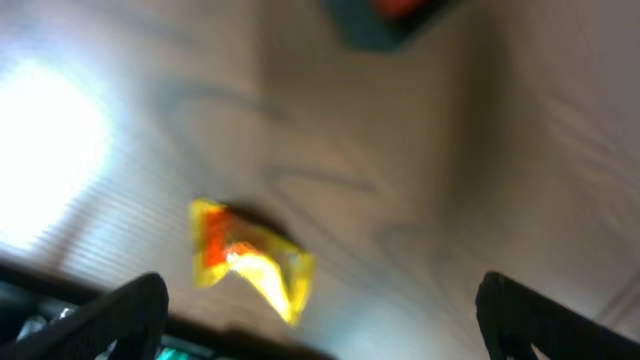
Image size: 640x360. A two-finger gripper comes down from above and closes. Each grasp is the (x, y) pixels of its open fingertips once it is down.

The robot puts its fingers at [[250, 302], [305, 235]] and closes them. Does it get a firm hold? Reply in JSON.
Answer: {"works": true}

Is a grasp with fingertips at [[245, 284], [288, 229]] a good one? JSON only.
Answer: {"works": true}

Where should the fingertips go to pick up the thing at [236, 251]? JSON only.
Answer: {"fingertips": [[238, 277], [281, 227]]}

